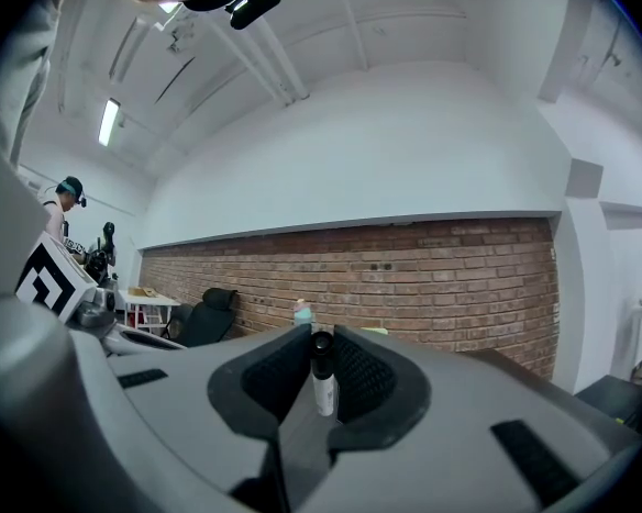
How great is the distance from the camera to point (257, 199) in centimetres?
114.1

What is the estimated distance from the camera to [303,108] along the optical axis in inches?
47.33

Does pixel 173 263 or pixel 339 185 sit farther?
pixel 173 263

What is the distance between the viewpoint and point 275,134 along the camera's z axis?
4.118 feet

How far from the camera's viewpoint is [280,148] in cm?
117.2

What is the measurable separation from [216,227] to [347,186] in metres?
1.147

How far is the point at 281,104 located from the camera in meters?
1.323

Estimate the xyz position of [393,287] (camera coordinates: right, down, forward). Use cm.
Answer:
(37.2, 16.3, 81.4)

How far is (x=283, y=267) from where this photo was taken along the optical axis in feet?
3.615

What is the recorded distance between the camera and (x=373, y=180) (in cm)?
81.9

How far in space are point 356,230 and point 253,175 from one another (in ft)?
3.181

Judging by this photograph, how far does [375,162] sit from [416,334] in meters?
0.956

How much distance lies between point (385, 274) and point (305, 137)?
1.135 meters

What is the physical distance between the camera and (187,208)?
1.670 metres

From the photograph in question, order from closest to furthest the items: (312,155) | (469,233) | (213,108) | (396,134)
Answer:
(469,233)
(396,134)
(312,155)
(213,108)

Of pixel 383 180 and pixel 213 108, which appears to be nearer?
pixel 383 180

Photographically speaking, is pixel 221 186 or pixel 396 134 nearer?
pixel 396 134

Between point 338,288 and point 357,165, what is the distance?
0.726m

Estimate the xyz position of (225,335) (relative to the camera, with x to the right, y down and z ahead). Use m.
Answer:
(-0.783, 0.659, 1.209)

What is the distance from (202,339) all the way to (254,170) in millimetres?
1321

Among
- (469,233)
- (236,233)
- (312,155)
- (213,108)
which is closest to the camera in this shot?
(469,233)

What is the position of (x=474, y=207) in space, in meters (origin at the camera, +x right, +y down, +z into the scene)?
(0.720, -0.224, 0.587)

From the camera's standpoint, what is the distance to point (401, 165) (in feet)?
2.522
